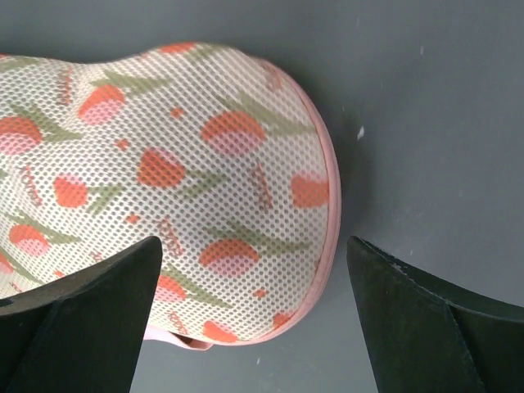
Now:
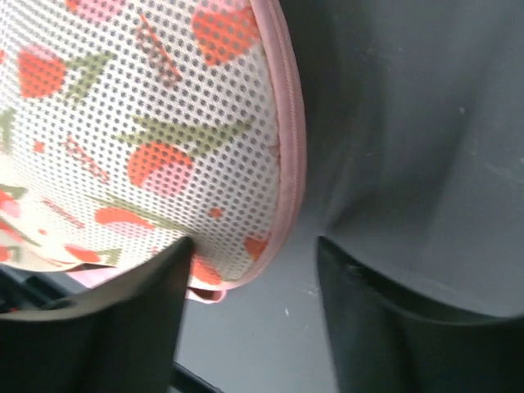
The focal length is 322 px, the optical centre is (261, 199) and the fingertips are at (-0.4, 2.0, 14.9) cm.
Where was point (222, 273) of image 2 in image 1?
[241, 336]
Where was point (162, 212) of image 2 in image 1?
[209, 287]
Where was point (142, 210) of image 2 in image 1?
[191, 282]
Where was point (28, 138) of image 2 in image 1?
[125, 210]
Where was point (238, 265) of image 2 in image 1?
[259, 331]
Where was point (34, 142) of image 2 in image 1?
[130, 214]
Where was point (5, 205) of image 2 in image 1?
[29, 242]
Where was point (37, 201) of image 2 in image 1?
[81, 250]
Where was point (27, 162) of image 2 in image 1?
[110, 224]
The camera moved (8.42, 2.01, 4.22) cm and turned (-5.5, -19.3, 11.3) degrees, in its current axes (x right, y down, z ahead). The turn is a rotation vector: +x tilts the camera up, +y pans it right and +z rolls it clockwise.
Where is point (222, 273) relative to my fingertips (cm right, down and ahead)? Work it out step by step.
Same point in image 1: (241, 336)
Lens distortion: small
With the camera's turn undone = (241, 336) rotated by (5.5, 19.3, -11.3) degrees = (375, 297)
Parallax in x = 375 - 222 = 153 px
Pixels from centre = 375 - 261 = 114 px
Depth = (focal length × move right - pixels from centre × move ahead) / parallax = (322 × 8.42 - 114 × 4.22) / 153 = (2711.24 - 481.08) / 153 = 2230.16 / 153 = 14.6 cm
Right of the camera = (x - centre x) × depth / focal length = (222 - 261) × 14.6 / 322 = -1.8 cm
Down from the camera = (y - centre y) × depth / focal length = (273 - 199) × 14.6 / 322 = 3.4 cm
From the fingertips = (right, down, depth) - fingertips = (-1.8, 3.4, 14.6) - (-0.4, 2.0, 14.9) = (-1.4, 1.4, -0.3) cm
Between the fingers? yes
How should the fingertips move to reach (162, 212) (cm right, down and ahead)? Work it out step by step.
Same point in image 1: (209, 287)
Lens distortion: small
With the camera's turn undone = (209, 287) rotated by (5.5, 19.3, -11.3) degrees = (333, 253)
Parallax in x = 333 - 162 = 171 px
Pixels from centre = 333 - 261 = 72 px
Depth = (focal length × move right - pixels from centre × move ahead) / parallax = (322 × 8.42 - 72 × 4.22) / 171 = (2711.24 - 303.84) / 171 = 2407.4 / 171 = 14.1 cm
Right of the camera = (x - centre x) × depth / focal length = (162 - 261) × 14.1 / 322 = -4.3 cm
Down from the camera = (y - centre y) × depth / focal length = (212 - 199) × 14.1 / 322 = 0.6 cm
From the fingertips = (right, down, depth) - fingertips = (-4.3, 0.6, 14.1) - (-0.4, 2.0, 14.9) = (-3.9, -1.4, -0.8) cm
Between the fingers? maybe
